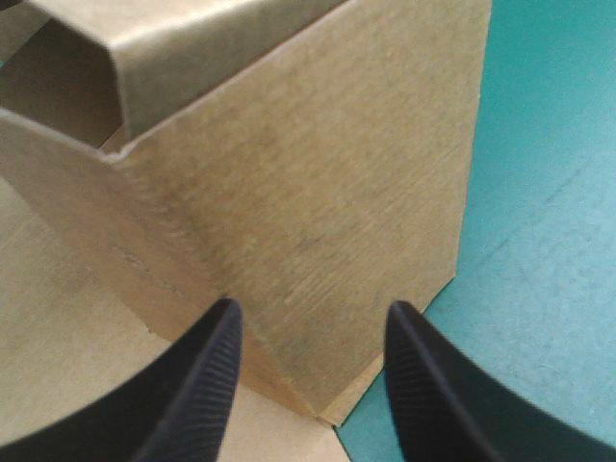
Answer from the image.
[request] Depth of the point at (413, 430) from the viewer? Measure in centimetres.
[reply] approximately 9.5 cm
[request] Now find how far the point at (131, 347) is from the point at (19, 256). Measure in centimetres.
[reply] approximately 13.1 cm
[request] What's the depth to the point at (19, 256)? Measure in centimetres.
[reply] approximately 35.2 cm
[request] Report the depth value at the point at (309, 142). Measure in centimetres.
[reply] approximately 11.4 cm
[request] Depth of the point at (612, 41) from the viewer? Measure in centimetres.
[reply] approximately 27.4 cm
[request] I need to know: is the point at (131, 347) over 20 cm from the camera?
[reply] yes
